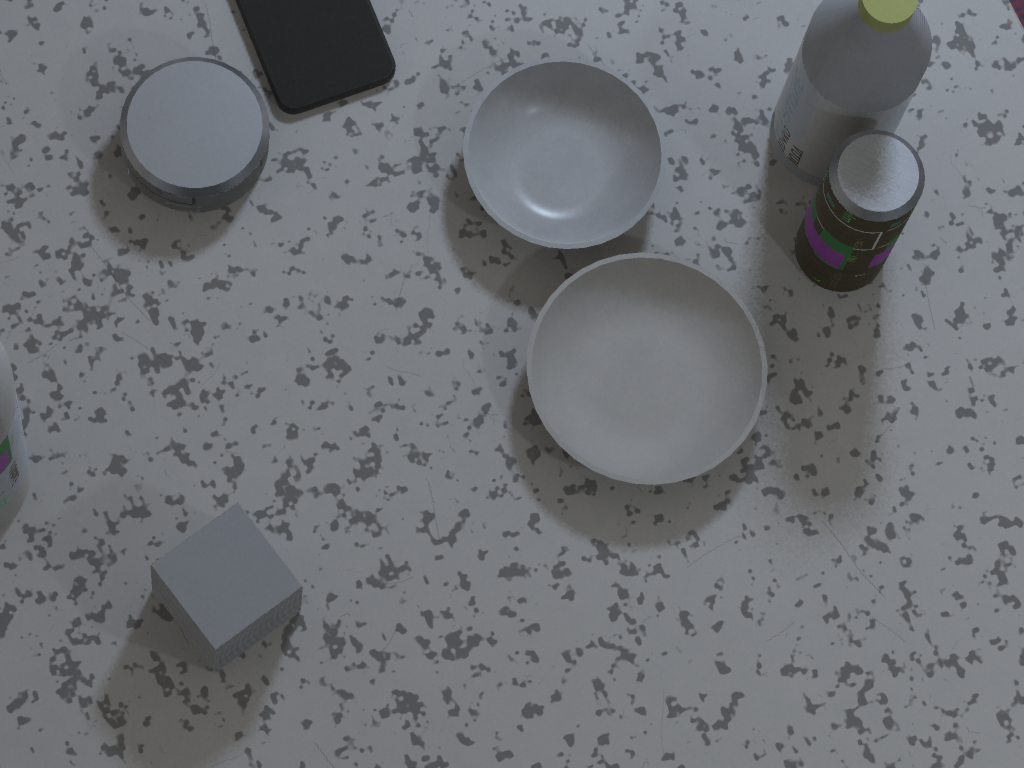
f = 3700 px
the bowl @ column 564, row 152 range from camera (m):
2.1
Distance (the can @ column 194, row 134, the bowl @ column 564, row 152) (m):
0.2
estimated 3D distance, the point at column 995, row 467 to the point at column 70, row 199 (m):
0.6
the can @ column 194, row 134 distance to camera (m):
2.1
